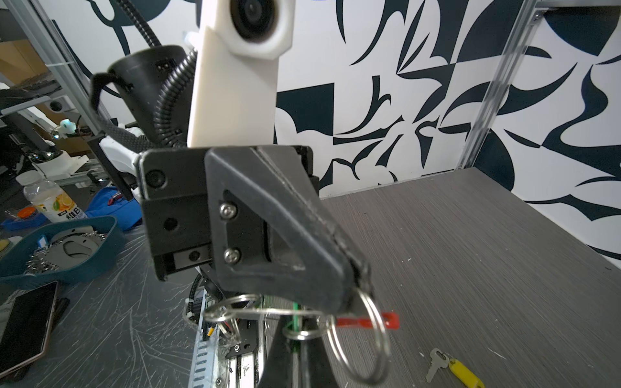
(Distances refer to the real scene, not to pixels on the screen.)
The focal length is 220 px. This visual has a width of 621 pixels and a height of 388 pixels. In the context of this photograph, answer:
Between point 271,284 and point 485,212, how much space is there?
701mm

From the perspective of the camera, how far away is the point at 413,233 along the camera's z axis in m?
0.542

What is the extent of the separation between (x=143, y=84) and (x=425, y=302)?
1.706 ft

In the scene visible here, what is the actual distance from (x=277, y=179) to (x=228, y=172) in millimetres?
21

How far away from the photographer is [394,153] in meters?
0.707

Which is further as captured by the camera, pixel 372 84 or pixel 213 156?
pixel 372 84

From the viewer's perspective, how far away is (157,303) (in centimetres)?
46.9

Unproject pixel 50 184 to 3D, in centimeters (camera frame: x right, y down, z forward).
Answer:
(-65.9, -3.1, 58.4)

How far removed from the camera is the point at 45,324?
1.424 ft

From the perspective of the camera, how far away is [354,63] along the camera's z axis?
1.736ft

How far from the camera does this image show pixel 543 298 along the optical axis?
406 mm

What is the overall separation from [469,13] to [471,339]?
653mm

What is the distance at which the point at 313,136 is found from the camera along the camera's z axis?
2.051 feet

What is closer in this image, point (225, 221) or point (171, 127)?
point (225, 221)

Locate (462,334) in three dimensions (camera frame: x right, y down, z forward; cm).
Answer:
(28.8, 22.4, 37.6)

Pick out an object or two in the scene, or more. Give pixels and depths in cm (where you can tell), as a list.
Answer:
- red sleeve (365,322)
- keyring (386,346)
- counter (470,251): 49.0 cm
- yellow key tag (465,372): 33.5 cm

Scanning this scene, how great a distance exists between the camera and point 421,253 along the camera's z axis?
500mm

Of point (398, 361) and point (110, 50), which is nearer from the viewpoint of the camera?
point (398, 361)
